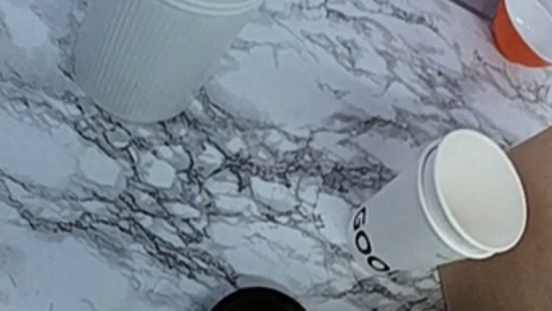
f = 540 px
Input: How far should the jaws open to grab the white cup seen at <457, 205>, in mm? No need to be exact.
Output: 70 mm
Input: How long is the white cup seen at <457, 205> in reality, in mm? No need to be exact.
Output: 140 mm
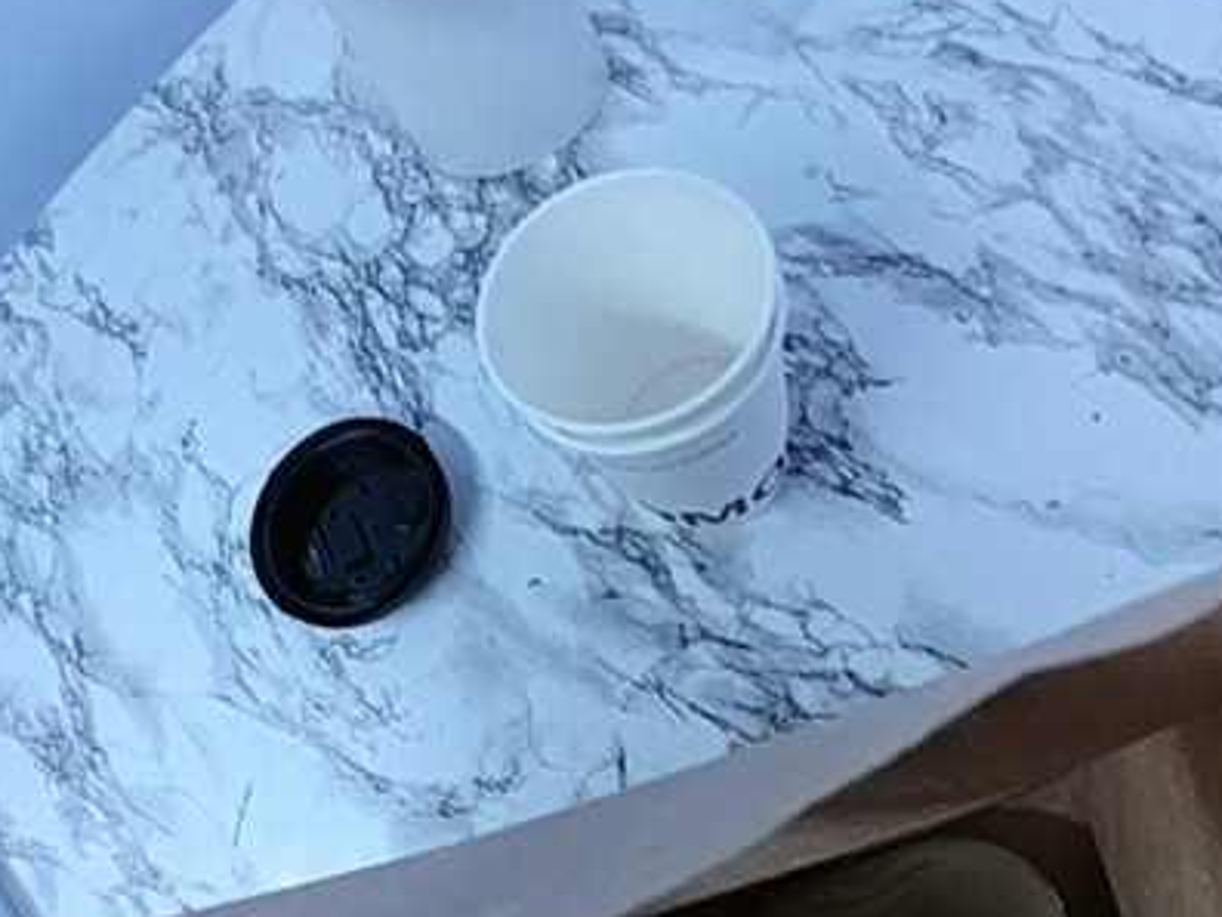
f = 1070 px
Input: How far should the jaws open to grab the black lid seen at <350, 520>, in mm? No need to be exact.
Output: 91 mm
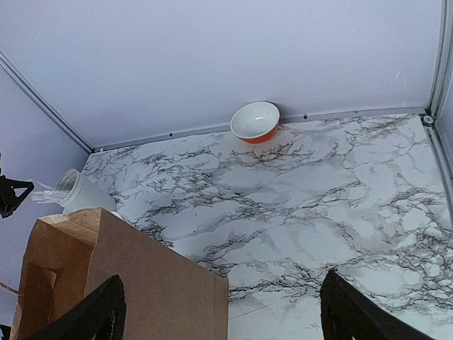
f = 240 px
Input: How far should the jaws open to grab the orange bowl seen at <253, 124>, in mm? No need to be exact.
Output: 112 mm
